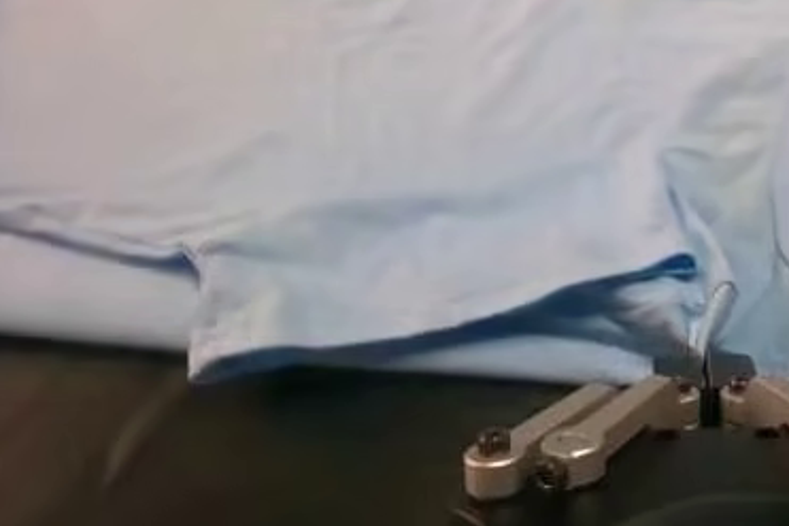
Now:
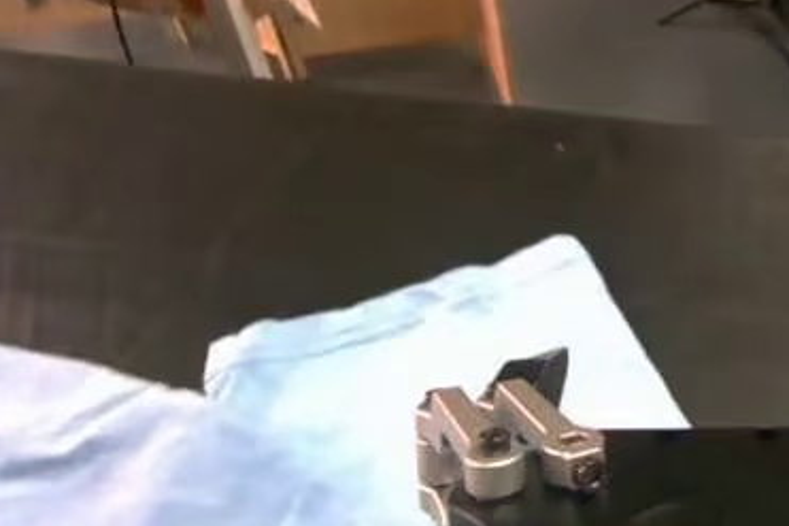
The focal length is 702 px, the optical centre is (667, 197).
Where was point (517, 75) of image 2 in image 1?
out of view
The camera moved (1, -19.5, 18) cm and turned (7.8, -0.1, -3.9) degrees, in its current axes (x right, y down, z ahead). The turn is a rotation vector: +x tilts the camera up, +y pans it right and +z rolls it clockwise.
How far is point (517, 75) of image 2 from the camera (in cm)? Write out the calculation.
Same point in image 1: out of view, so can't triangulate
Depth ≈ 202.3 cm
